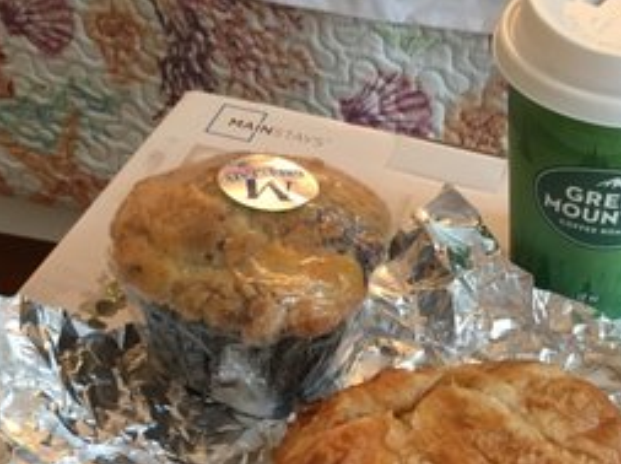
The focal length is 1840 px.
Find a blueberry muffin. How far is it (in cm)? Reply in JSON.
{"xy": [249, 271], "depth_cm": 60.6}
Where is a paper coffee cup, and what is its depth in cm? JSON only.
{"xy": [617, 111], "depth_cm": 59.8}
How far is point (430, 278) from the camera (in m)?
0.663
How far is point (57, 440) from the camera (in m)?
0.596
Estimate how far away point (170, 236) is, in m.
0.616
